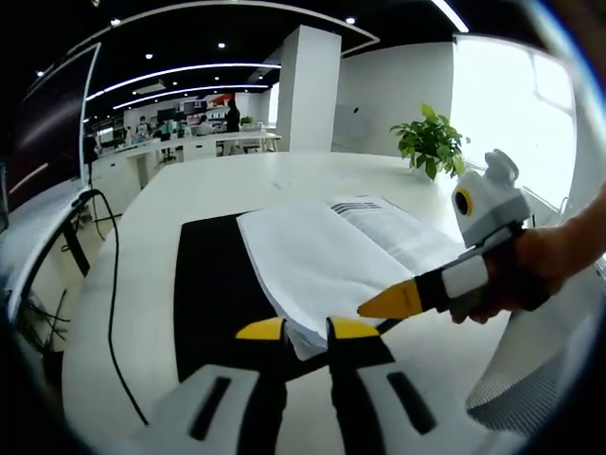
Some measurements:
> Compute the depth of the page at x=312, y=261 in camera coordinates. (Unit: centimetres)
Roughly 27.0 centimetres.
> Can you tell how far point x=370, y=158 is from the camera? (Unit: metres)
Roughly 1.157 metres.
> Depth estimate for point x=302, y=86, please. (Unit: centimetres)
Roughly 233.5 centimetres.
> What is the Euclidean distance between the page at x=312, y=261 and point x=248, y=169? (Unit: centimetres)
Roughly 55.6 centimetres.
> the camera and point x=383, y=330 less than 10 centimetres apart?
No.
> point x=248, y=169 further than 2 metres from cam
No.
